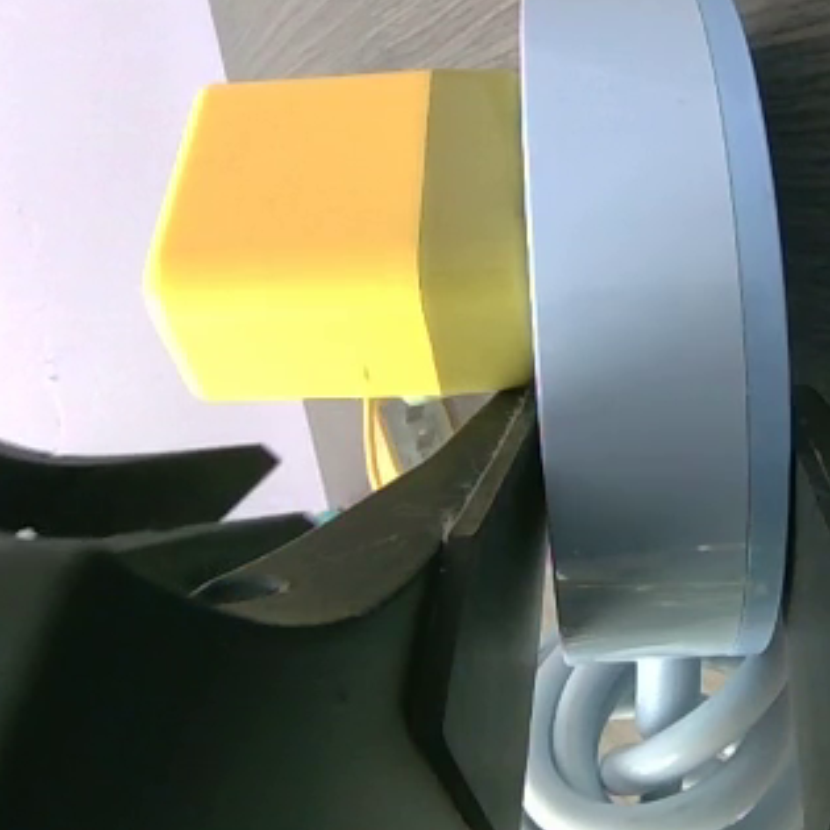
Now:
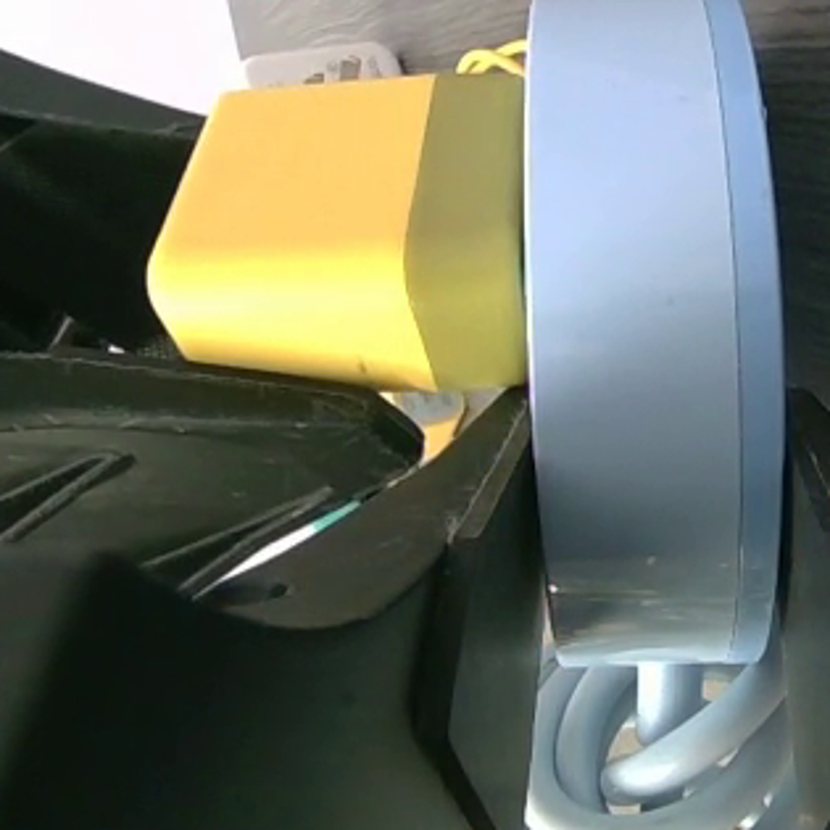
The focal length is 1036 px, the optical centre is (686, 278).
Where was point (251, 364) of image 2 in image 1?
moved
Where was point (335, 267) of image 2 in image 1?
moved
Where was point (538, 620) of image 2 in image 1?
moved
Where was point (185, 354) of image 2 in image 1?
moved
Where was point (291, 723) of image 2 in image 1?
on the gripper
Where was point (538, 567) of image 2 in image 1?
moved
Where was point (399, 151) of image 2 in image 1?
moved
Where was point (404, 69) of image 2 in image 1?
hidden
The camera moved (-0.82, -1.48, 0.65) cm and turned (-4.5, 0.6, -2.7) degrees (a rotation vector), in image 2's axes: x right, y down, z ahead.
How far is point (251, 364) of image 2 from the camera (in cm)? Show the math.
Same point in image 1: it moved, so can't triangulate
Estimated depth ≈ 13.0 cm
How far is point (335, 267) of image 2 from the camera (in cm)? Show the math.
Same point in image 1: it moved, so can't triangulate
Estimated depth ≈ 12.2 cm
